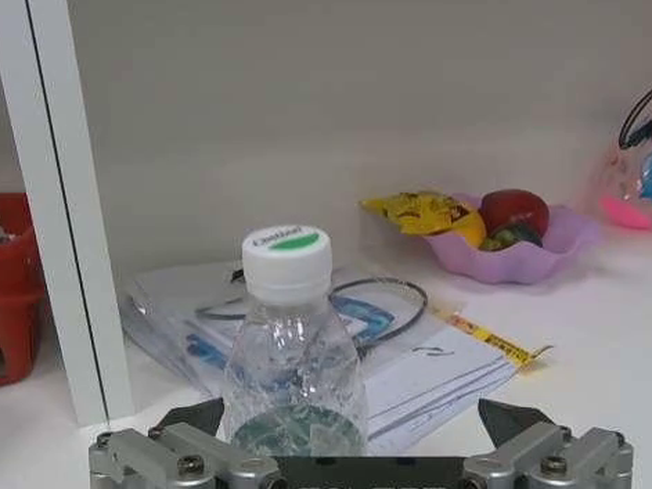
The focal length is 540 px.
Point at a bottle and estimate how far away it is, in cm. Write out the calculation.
Position in the image: (294, 358)
Edges: (234, 340), (352, 340)
Size in the image = 352 - 234 = 118 px
Actual size ~ 4.8 cm
Depth = focal length * actual size / size in the image = 540 * 4.8 / 118 = 22.0 cm
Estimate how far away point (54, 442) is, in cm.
34.3
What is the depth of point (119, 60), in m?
0.487
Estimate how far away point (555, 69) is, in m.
0.696
